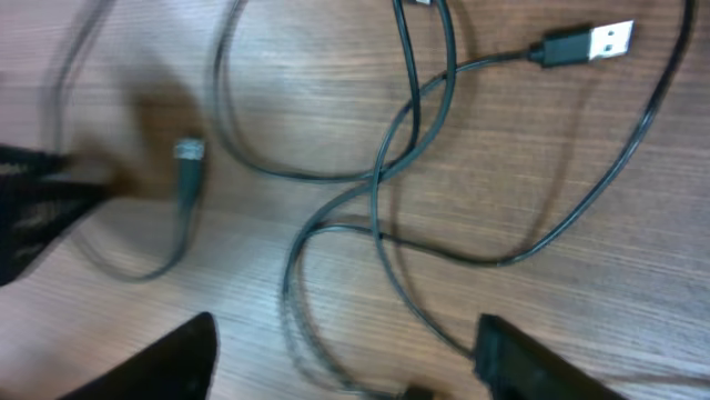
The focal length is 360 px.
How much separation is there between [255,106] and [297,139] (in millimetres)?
33

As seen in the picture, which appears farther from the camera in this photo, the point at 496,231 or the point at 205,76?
the point at 205,76

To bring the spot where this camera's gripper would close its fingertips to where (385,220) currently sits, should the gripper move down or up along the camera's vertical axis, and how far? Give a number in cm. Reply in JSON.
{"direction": "up", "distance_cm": 2.3}

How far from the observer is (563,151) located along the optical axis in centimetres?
15.9

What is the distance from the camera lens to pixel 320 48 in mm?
189

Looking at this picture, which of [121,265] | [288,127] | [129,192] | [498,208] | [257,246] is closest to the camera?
[498,208]

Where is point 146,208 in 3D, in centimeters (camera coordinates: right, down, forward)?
(-14.9, 0.7, 26.1)

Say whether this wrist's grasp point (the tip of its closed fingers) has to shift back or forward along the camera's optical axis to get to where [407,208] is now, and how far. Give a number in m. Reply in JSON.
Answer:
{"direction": "forward", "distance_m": 0.096}

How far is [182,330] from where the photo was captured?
79 millimetres

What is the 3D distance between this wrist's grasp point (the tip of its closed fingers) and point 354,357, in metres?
0.145

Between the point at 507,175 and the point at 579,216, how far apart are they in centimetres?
3.6

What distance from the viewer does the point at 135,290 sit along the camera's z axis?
0.287 m

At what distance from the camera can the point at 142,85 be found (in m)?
0.237

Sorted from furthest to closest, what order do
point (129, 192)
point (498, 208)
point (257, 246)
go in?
1. point (129, 192)
2. point (257, 246)
3. point (498, 208)

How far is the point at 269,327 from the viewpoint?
245mm

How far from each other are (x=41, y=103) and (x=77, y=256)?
0.126 metres

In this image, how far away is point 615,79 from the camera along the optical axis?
0.482ft

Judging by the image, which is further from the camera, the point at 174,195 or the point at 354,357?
the point at 174,195

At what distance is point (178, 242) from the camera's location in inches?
10.15

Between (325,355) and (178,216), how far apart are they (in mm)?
139

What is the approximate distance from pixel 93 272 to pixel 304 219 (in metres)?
0.216

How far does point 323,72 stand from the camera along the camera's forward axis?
191 millimetres

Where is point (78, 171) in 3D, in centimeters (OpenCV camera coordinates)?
(-21.5, -2.1, 28.0)

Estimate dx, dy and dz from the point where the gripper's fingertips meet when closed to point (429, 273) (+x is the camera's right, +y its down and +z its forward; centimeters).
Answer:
(4.2, 0.6, 10.0)

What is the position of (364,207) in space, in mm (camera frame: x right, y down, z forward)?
(7, 5, 200)

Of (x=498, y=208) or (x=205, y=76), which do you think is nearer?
(x=498, y=208)

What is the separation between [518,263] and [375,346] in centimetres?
9.7
